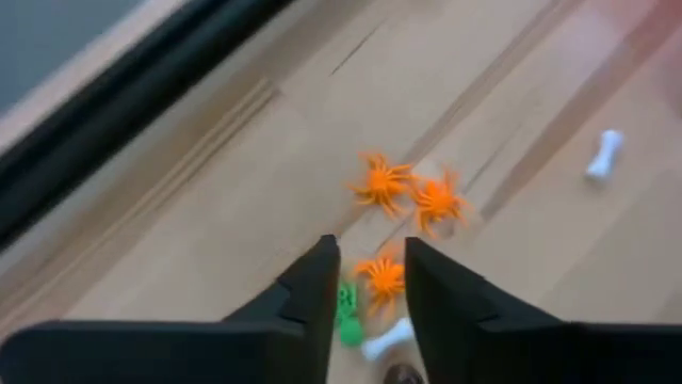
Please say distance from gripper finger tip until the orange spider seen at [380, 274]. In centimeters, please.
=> About 4.2 cm straight-line.
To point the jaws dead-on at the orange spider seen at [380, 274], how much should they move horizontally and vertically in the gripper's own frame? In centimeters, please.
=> Go 0.6 cm to the right and 2.8 cm down.
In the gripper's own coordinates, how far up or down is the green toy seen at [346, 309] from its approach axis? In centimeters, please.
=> The TCP, moving up or down in the gripper's frame to center on the green toy seen at [346, 309], needs to go 4.0 cm down.
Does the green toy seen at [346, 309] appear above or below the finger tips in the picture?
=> In the picture, the green toy seen at [346, 309] is below the finger tips.
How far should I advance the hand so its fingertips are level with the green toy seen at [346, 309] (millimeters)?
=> 24 mm in the pointing direction.
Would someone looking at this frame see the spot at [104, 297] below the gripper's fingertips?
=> Yes.
